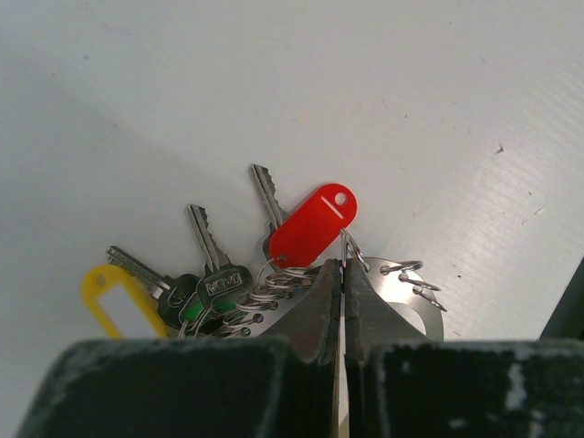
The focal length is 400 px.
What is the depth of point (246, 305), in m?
0.17
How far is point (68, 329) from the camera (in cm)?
17.4
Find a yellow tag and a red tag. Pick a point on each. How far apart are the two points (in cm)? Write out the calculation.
Yellow tag: at (116, 298), depth ≈ 17.6 cm
Red tag: at (307, 233), depth ≈ 18.4 cm
Gap in the image plane ≈ 9.0 cm
Depth gap = 18.4 - 17.6 = 0.8 cm
Straight-line distance = sqrt(gap in the image plane^2 + depth gap^2) = sqrt(9.0^2 + 0.8^2) = 9.0 cm
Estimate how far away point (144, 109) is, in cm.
18.0
